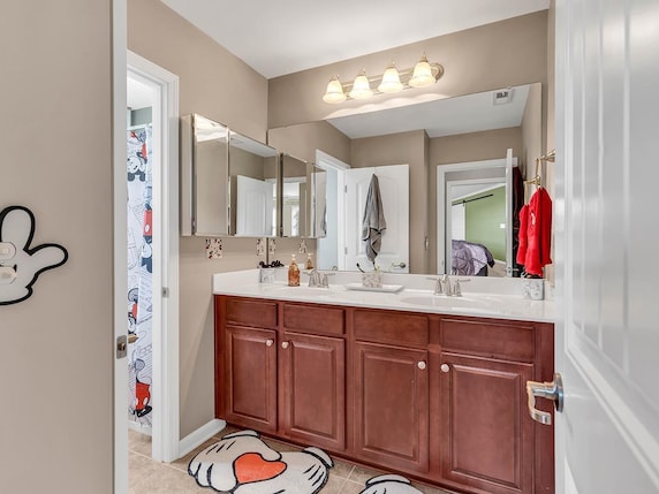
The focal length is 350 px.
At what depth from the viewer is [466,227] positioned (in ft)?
7.12

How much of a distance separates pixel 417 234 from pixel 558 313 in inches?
62.3

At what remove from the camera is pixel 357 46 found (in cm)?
232

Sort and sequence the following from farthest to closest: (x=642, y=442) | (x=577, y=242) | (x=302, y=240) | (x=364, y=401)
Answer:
(x=302, y=240) → (x=364, y=401) → (x=577, y=242) → (x=642, y=442)

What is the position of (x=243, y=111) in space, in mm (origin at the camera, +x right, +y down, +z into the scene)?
(-623, -986, 2525)

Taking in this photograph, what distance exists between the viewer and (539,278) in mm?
1933

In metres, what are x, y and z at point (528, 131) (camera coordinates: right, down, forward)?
(1.14, -0.66, 2.00)

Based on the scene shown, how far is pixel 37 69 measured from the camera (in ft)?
3.04

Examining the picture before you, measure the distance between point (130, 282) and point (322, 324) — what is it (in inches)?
56.2

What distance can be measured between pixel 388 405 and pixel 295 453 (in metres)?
0.66

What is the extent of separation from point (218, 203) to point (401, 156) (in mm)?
1246

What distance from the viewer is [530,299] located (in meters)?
1.91

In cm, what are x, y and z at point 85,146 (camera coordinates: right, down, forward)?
(-72, -30, 103)

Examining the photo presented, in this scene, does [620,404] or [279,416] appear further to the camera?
[279,416]

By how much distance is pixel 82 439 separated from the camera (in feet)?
3.34

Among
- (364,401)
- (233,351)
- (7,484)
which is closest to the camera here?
(7,484)

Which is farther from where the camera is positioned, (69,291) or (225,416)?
(225,416)

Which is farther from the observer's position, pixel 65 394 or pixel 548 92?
pixel 548 92

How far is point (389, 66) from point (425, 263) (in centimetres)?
131

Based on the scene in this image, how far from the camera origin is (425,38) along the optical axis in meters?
2.22

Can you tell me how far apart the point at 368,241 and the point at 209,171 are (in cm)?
115

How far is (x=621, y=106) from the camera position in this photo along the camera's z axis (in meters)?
0.40

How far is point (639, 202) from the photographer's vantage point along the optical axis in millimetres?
358
